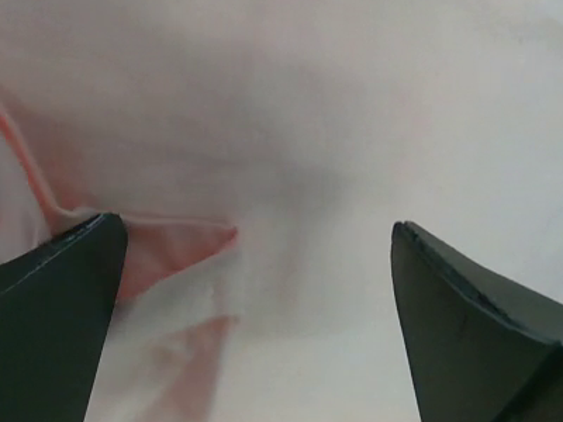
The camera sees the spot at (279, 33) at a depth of 5.9 inches.
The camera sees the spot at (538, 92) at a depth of 7.9 inches.
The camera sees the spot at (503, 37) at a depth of 7.2 inches.
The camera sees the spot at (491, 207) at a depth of 8.5 inches.
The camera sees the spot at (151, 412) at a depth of 7.3 inches.
